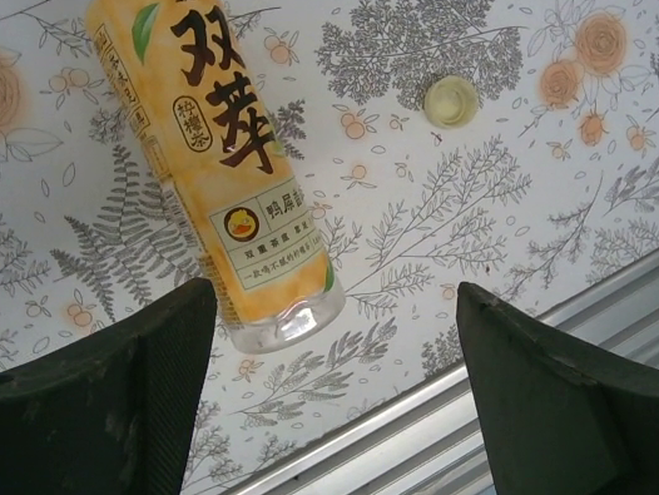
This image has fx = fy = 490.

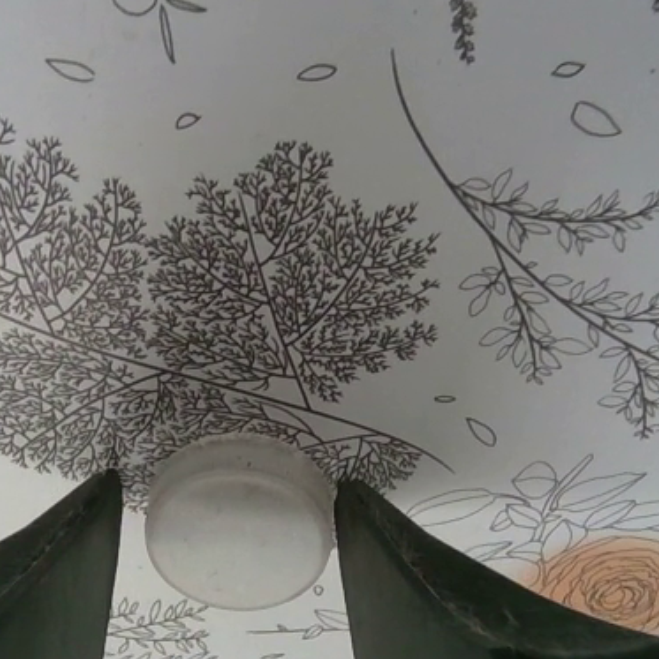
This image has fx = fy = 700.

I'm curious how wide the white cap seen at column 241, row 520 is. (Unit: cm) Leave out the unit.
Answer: 3.9
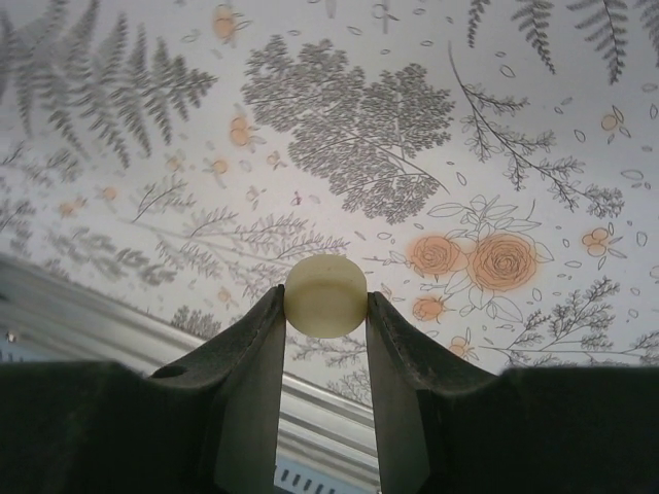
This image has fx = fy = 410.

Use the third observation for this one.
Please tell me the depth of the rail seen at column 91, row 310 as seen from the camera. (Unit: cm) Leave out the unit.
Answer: 33.0
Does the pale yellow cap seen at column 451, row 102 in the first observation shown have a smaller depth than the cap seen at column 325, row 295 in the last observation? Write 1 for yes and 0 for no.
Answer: 0
